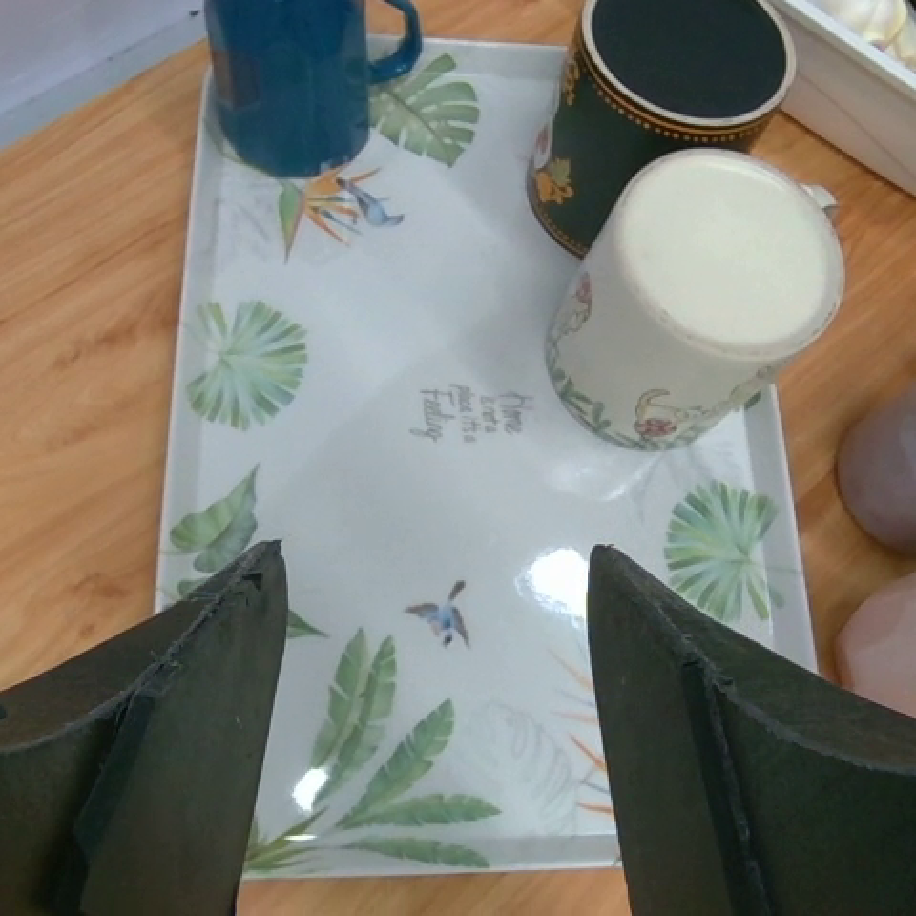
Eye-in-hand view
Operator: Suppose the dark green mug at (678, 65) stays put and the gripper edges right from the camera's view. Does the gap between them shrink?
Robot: yes
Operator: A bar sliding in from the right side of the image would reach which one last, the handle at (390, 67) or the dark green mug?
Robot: the handle
